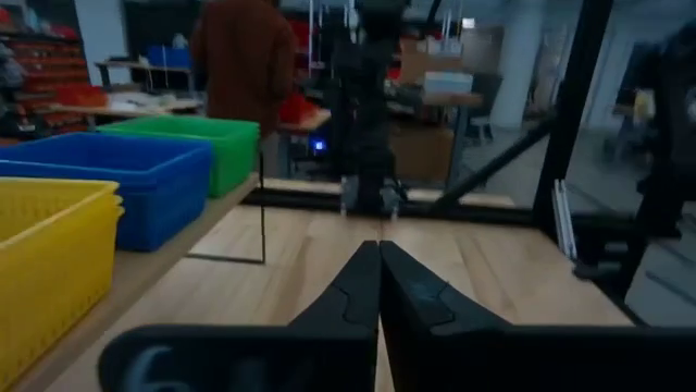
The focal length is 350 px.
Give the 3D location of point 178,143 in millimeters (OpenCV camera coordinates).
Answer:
(-171, -56, 350)

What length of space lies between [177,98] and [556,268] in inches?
114.67

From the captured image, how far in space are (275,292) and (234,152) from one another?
0.200 metres

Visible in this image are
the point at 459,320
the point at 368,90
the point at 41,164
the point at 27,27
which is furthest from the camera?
the point at 27,27

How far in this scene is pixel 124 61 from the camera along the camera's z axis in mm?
4260

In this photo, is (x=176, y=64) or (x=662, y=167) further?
(x=176, y=64)

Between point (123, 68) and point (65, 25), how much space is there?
0.667 metres

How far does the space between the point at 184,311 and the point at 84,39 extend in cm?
540.5

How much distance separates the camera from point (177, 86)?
426.7cm

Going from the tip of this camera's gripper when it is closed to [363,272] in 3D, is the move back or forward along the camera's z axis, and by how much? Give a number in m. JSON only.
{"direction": "back", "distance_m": 0.028}

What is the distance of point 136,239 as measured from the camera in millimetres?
278

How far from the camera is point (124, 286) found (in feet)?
0.812

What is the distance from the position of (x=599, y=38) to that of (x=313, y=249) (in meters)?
0.620

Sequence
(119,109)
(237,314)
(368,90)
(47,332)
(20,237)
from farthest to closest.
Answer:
(119,109), (368,90), (237,314), (47,332), (20,237)

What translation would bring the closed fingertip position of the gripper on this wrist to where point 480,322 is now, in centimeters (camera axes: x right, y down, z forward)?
(1.2, 0.2, -5.0)

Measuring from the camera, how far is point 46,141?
1.053 feet

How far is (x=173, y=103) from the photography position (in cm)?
256.3

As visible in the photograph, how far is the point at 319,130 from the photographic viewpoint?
2250 mm

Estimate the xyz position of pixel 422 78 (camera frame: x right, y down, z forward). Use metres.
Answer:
(0.522, -0.872, 2.543)

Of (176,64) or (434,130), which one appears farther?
(176,64)

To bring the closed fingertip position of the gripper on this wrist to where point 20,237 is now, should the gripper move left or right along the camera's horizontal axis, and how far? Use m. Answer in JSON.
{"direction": "left", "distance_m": 0.161}

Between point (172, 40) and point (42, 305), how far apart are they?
4.916 m

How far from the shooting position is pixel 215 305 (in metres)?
0.454

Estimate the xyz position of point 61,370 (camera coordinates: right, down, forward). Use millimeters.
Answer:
(-158, 94, 191)

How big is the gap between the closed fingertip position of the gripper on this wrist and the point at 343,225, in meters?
0.594

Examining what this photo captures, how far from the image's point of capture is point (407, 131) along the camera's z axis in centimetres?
239.8

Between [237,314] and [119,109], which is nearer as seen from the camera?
[237,314]
